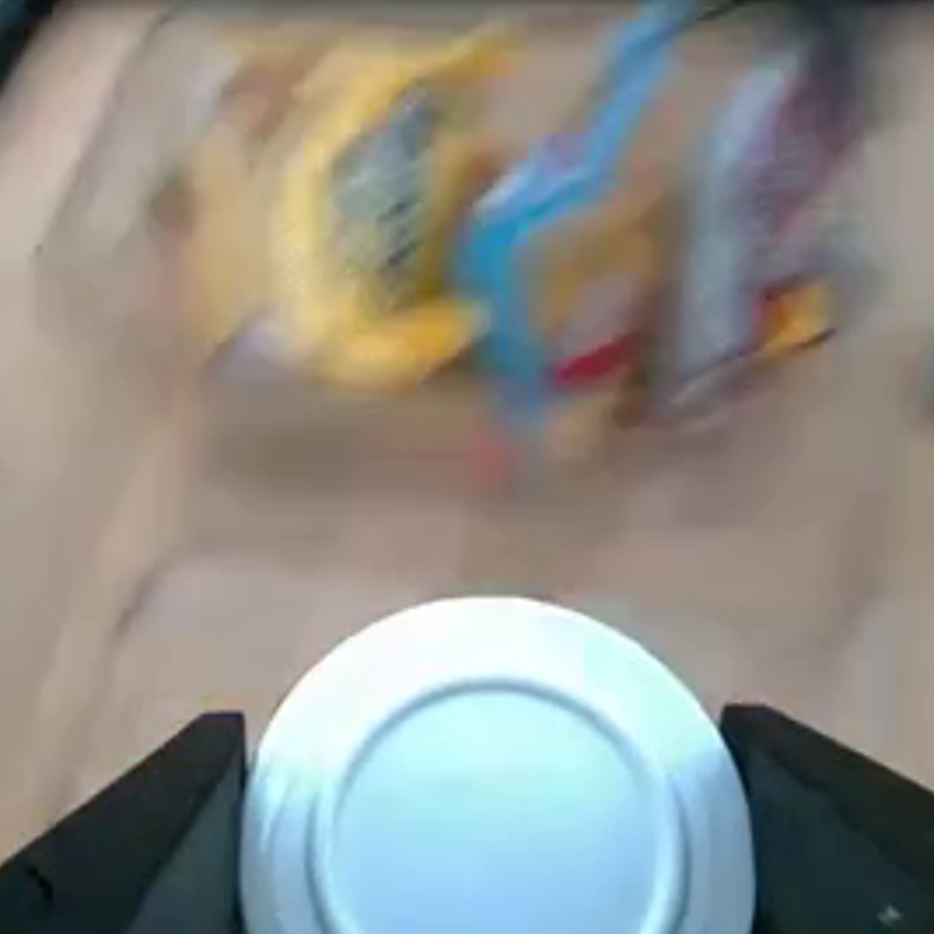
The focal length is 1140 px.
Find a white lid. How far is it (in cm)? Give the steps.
Pixel: (491, 837)
Endpoints: (243, 867), (753, 867)
Apparent span = 753 - 243 = 510 px
Physical span ≈ 4.2 cm
Depth = focal length · physical span / apparent span = 1140 · 4.2 / 510 = 9.4 cm
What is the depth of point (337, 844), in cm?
9.4
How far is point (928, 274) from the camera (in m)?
0.434
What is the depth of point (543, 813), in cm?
9.3
